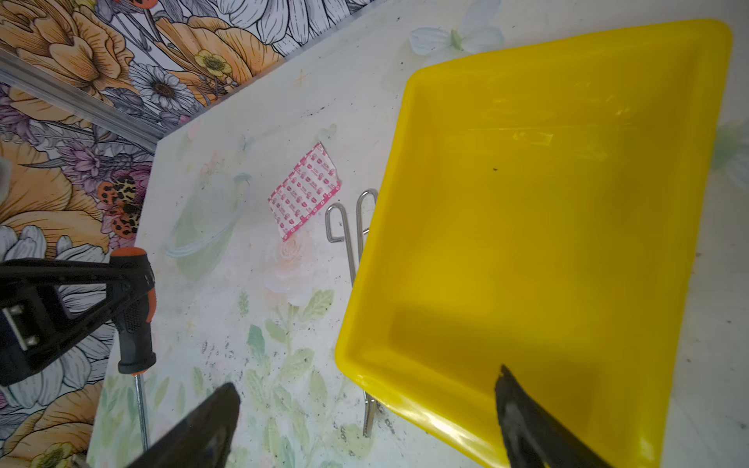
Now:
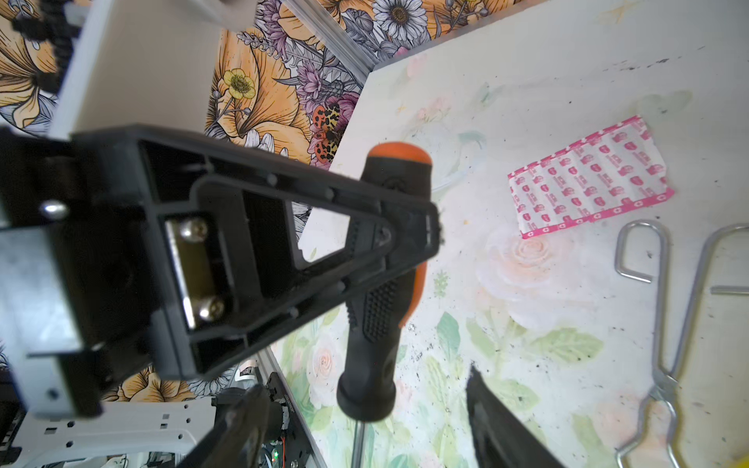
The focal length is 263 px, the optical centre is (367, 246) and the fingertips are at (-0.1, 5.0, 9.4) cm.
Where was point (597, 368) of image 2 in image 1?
[335, 309]
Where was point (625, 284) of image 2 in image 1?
[334, 247]
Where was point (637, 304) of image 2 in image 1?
[341, 257]
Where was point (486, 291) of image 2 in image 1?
[272, 292]
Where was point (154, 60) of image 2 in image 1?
out of view
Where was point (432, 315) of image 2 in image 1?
[243, 333]
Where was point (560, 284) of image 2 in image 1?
[308, 263]
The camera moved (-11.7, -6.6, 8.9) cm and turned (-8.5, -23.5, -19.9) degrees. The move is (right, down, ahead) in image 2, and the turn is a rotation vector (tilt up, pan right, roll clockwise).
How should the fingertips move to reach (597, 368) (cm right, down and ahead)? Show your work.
Match in image 1: (335, 309)
Lens distortion: small
With the camera's turn undone = (335, 309) rotated by (8.5, 23.5, 19.9) degrees = (429, 274)
Shift in x = 429 - 597 = -168 px
Pixels from centre = 429 - 367 = 62 px
Depth = (focal length * move right - pixels from centre * move ahead) / shift = (263 * (-11.7) - 62 * 8.9) / (-168) = (-3077.1 - 551.8) / (-168) = -3628.9 / (-168) = 21.6 cm
Right of the camera: about 19.0 cm
Down from the camera: about 9.4 cm
From the fingertips = (right, down, depth) - fingertips = (19.0, 9.4, 21.6) - (-0.1, 5.0, 9.4) = (19.1, 4.4, 12.2) cm
If I closed now, would that point be between the fingertips? no
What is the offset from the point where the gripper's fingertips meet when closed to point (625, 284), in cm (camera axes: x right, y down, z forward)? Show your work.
Match in image 1: (334, 247)
Lens distortion: small
With the camera's turn undone = (334, 247) rotated by (8.5, 23.5, 19.9) degrees = (451, 215)
Shift in x = 451 - 625 = -174 px
Pixels from centre = 451 - 367 = 84 px
Depth = (focal length * move right - pixels from centre * move ahead) / shift = (263 * (-11.7) - 84 * 8.9) / (-174) = (-3077.1 - 747.6) / (-174) = -3824.7 / (-174) = 22.0 cm
Right of the camera: about 21.7 cm
Down from the camera: about 2.9 cm
From the fingertips = (right, down, depth) - fingertips = (21.7, 2.9, 22.0) - (-0.1, 5.0, 9.4) = (21.8, -2.1, 12.6) cm
If I closed now, would that point be between the fingertips? no
